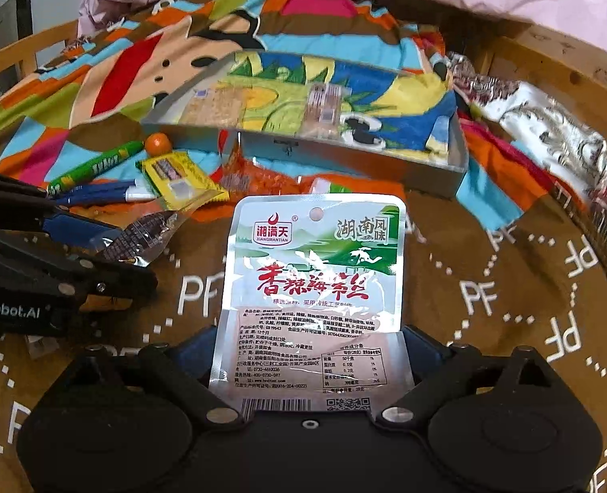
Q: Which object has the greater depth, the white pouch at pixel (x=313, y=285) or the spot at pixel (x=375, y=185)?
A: spot at pixel (x=375, y=185)
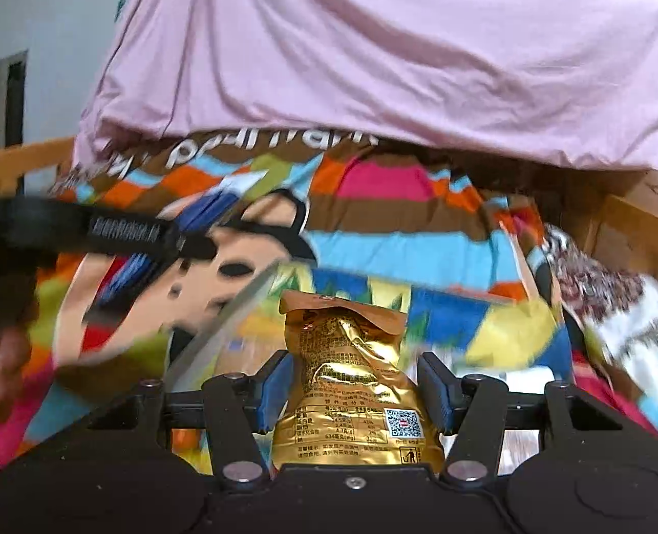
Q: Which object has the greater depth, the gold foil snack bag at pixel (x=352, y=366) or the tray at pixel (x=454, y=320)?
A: tray
